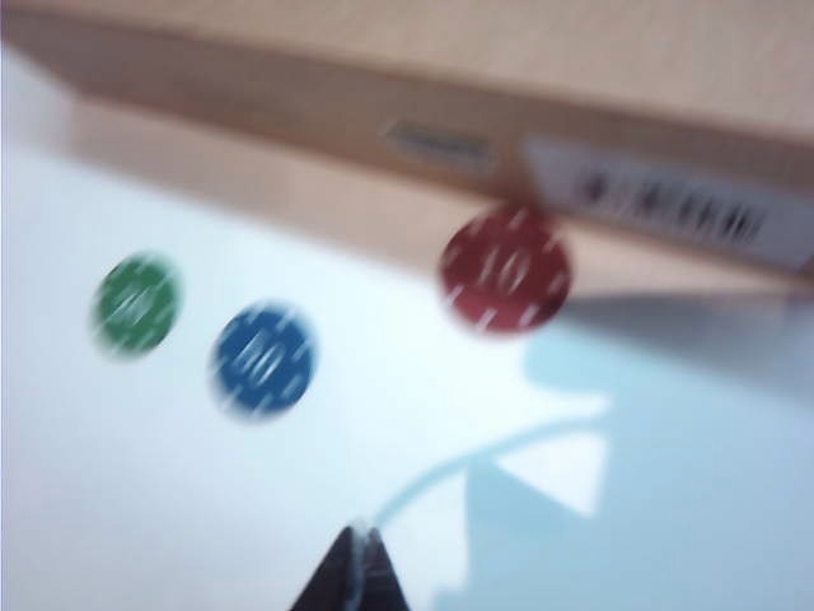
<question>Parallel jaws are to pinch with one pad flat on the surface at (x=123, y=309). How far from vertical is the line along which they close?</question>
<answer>Approximately 1 degree</answer>
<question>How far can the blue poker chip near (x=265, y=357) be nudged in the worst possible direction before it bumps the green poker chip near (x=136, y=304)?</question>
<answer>Approximately 23 mm</answer>
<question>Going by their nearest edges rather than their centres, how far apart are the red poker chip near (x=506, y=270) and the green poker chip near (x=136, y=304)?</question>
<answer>Approximately 99 mm</answer>
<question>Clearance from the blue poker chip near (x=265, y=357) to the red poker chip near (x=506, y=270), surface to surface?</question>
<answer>Approximately 47 mm</answer>
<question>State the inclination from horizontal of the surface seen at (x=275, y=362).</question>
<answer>Approximately 2 degrees</answer>
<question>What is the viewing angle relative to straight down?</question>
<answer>Approximately 24 degrees</answer>
